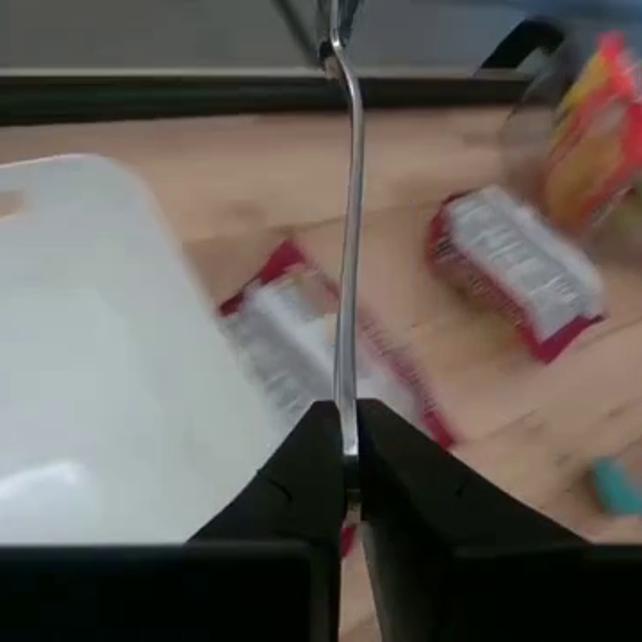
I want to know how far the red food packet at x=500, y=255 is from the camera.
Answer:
About 0.386 metres.
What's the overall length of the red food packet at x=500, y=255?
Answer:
About 0.128 metres.
